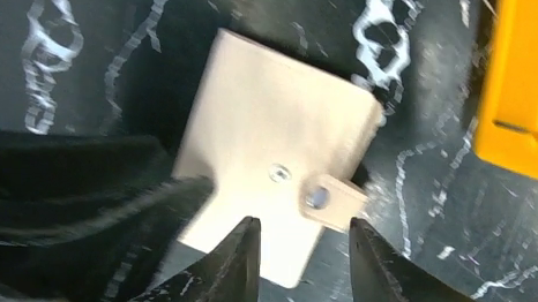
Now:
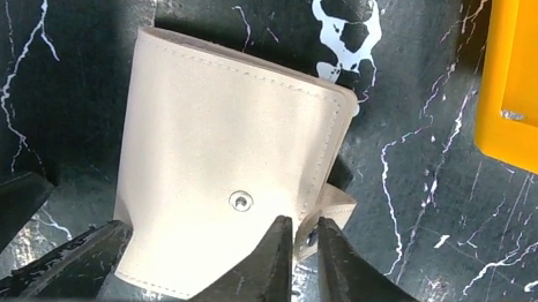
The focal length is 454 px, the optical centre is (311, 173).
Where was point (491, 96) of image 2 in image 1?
[488, 108]
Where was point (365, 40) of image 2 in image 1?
[395, 63]
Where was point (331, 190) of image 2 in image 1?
[353, 185]
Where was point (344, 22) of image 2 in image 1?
[380, 47]
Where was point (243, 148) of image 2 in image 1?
[284, 131]
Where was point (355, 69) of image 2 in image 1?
[385, 86]
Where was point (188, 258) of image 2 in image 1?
[224, 224]
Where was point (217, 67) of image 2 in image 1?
[275, 64]
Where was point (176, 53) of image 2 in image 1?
[246, 50]
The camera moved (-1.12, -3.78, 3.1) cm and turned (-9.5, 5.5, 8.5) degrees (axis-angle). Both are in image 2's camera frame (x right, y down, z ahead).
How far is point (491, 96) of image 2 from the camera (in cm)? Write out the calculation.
Same point in image 1: (488, 108)
Lens distortion: small
Without the rotation = (488, 108) rotated by (9.5, -5.5, -8.5) degrees = (429, 9)
Disparity in y = 9 − 96 = -87 px
Pixels from centre = 9 − 173 = -164 px
Depth = (focal length × move down − pixels from centre × move ahead) ÷ disparity = (454 × (-3.78) − (-164) × 3.1) ÷ (-87) = (-1716.12 − (-508.4)) ÷ (-87) = -1207.72 ÷ (-87) = 13.9 cm
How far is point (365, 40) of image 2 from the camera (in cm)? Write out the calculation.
Same point in image 1: (395, 63)
Lens distortion: small
Without the rotation = (395, 63) rotated by (9.5, -5.5, -8.5) degrees = (331, -28)
Disparity in y = -28 − 40 = -68 px
Pixels from centre = -28 − 173 = -201 px
Depth = (focal length × move down − pixels from centre × move ahead) ÷ disparity = (454 × (-3.78) − (-201) × 3.1) ÷ (-68) = (-1716.12 − (-623.1)) ÷ (-68) = -1093.02 ÷ (-68) = 16.1 cm
